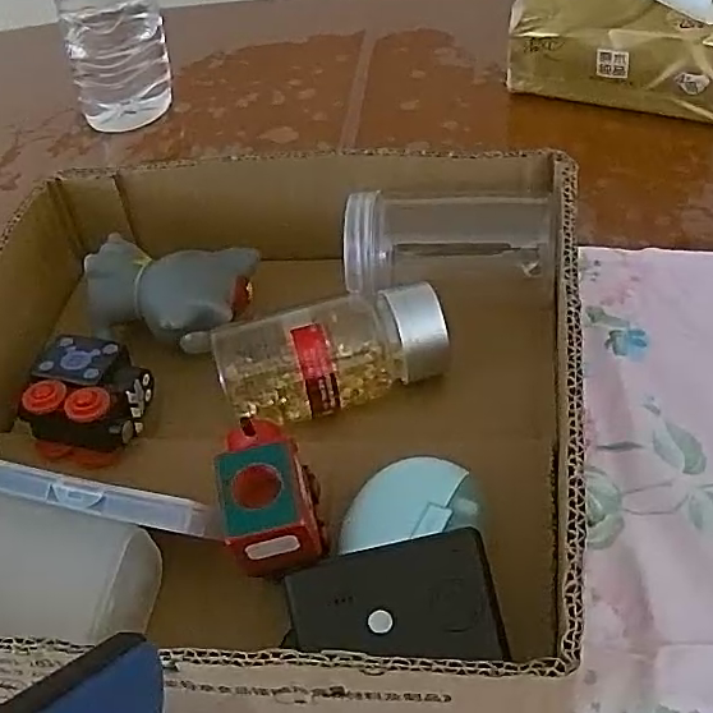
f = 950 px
- Which side of the tissue pack is the light blue mouse on in the image, left or right?
- Left
- The light blue mouse is fixed in place. Closer to the camera or farther from it: which way does the tissue pack have to go to reach it?
- Closer
- To reach the light blue mouse in this image, which way should the tissue pack go vertically?
- Down
